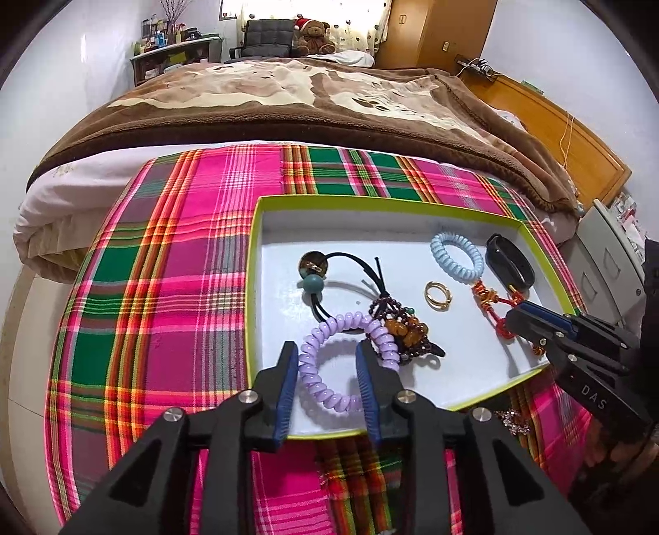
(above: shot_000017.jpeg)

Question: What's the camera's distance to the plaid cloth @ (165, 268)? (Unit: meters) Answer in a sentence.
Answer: The distance between the lens and the plaid cloth @ (165, 268) is 0.157 metres.

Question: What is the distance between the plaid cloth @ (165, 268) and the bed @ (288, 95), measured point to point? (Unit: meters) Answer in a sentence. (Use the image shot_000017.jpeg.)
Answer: The distance separating the plaid cloth @ (165, 268) and the bed @ (288, 95) is roughly 0.656 metres.

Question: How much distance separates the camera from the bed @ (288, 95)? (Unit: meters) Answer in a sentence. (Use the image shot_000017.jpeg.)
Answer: From where the picture was taken, the bed @ (288, 95) is about 0.562 metres away.

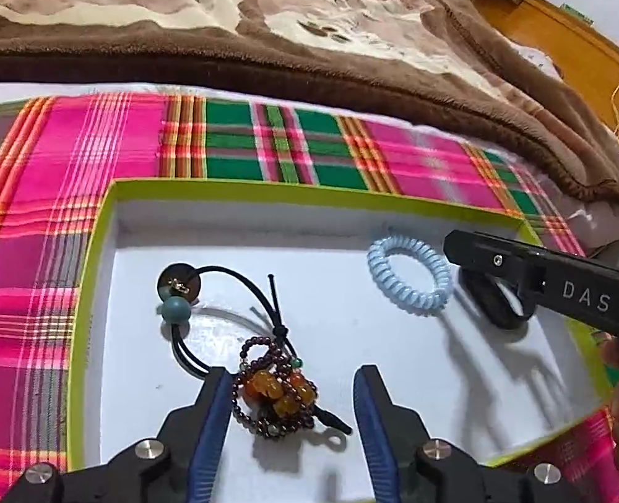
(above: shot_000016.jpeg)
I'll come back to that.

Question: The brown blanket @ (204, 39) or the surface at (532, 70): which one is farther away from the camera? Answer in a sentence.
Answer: Between the surface at (532, 70) and the brown blanket @ (204, 39), the one that lies farther from the camera is the surface at (532, 70).

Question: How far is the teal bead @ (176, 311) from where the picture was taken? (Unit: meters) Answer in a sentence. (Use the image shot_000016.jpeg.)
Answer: The camera sees the teal bead @ (176, 311) at a depth of 0.152 metres.

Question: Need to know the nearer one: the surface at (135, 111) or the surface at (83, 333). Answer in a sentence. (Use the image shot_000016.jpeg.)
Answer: Of the surface at (135, 111) and the surface at (83, 333), nearest the camera position is the surface at (83, 333).

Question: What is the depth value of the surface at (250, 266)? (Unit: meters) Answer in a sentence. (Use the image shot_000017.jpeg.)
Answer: The camera is separated from the surface at (250, 266) by 0.133 metres.

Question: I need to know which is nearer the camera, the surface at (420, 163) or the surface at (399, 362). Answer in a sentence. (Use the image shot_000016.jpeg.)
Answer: Of the surface at (399, 362) and the surface at (420, 163), the one nearer the lens is the surface at (399, 362).

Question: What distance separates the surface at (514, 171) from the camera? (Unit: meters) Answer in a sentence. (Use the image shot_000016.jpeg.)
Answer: The camera sees the surface at (514, 171) at a depth of 0.375 metres.

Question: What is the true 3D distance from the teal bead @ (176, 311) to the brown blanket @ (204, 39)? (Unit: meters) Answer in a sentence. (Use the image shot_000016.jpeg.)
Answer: Measured point to point, the teal bead @ (176, 311) and the brown blanket @ (204, 39) are 0.373 metres apart.

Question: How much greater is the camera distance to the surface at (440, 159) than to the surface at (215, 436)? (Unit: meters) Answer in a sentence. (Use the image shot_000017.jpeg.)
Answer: The difference in camera distance, the surface at (440, 159) minus the surface at (215, 436), is 0.355 metres.

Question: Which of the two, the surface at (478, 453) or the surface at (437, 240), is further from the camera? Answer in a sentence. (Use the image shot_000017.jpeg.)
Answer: Given the surface at (478, 453) and the surface at (437, 240), the farther one from the lens is the surface at (437, 240).

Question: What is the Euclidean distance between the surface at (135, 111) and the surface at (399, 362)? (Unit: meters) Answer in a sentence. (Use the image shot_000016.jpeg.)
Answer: In the real scene, the surface at (135, 111) and the surface at (399, 362) are separated by 0.250 metres, point to point.

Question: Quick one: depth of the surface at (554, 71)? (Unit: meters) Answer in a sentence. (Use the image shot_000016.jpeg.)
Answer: Seen from the camera, the surface at (554, 71) lies at a depth of 1.114 metres.

